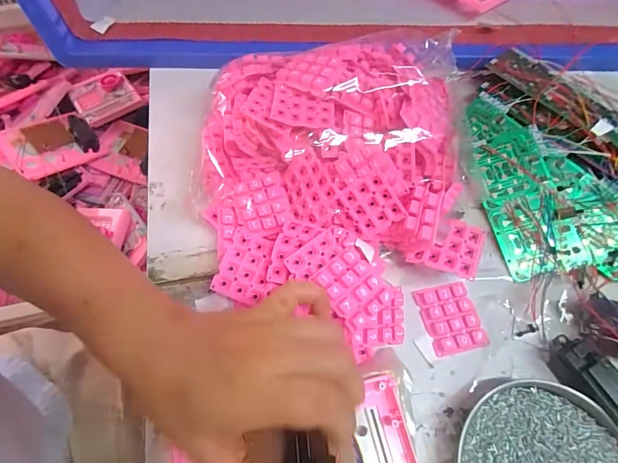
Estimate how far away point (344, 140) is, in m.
0.339
